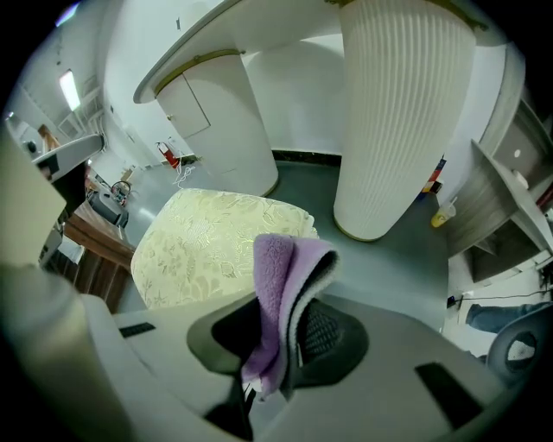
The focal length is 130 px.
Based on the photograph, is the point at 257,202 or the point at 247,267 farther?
the point at 257,202

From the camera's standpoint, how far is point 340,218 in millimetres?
548

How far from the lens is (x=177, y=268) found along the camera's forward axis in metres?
0.152

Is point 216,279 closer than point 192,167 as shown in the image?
Yes

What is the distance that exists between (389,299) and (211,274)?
2.040ft

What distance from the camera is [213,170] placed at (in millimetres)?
590

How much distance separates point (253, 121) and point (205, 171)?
100.1 centimetres

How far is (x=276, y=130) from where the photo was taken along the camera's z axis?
778 mm

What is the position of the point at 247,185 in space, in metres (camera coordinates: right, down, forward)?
(-0.166, -0.209, 0.685)

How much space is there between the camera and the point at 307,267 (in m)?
0.076

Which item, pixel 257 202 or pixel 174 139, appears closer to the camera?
pixel 257 202

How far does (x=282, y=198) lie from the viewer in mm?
779

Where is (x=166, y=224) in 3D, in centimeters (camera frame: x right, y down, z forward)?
(-21.8, 0.3, 21.0)

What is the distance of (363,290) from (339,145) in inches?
30.92

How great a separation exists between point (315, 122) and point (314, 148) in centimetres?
18.3

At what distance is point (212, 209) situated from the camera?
19.8 cm

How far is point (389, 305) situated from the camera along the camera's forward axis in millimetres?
371

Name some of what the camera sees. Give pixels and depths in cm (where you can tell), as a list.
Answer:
- ribbed white pillar (407, 113)
- cloth (282, 277): 8.1 cm
- seat (216, 242): 16.1 cm
